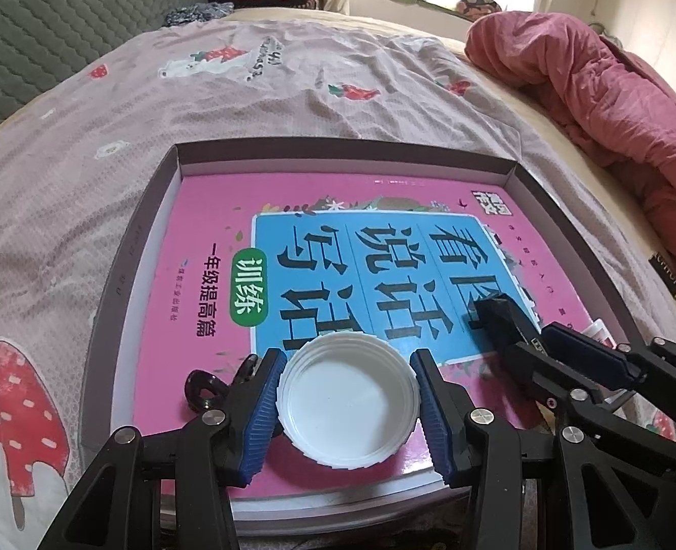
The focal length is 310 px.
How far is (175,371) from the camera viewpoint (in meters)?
0.124

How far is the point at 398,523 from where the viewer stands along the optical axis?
100mm

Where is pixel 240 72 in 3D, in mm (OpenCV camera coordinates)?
(-145, -293, 372)

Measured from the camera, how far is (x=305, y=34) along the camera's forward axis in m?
0.539

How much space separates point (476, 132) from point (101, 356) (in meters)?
0.412

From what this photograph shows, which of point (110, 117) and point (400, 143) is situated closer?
point (400, 143)

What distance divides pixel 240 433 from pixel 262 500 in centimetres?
5.1

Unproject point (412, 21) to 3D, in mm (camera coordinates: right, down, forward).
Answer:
(612, -2187, 1992)

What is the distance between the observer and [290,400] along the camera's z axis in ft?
0.343

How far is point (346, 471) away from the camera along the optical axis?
110 mm

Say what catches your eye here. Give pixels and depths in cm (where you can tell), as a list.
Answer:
- shallow dark-walled box (345, 148): 22.6 cm
- small black clip (200, 387): 10.6 cm
- pale purple strawberry-print bedsheet (254, 93): 32.2 cm
- crumpled pink quilt (626, 99)
- grey quilted headboard (61, 3)
- white round lid (349, 401): 10.8 cm

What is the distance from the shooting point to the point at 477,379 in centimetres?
14.1

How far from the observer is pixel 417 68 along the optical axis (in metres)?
0.511

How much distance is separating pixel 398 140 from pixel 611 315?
25.5cm

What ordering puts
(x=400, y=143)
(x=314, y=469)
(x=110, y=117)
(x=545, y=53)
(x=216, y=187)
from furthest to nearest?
(x=545, y=53)
(x=110, y=117)
(x=400, y=143)
(x=216, y=187)
(x=314, y=469)

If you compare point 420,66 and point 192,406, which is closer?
point 192,406

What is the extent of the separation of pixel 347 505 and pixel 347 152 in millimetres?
224

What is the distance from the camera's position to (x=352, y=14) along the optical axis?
1947mm
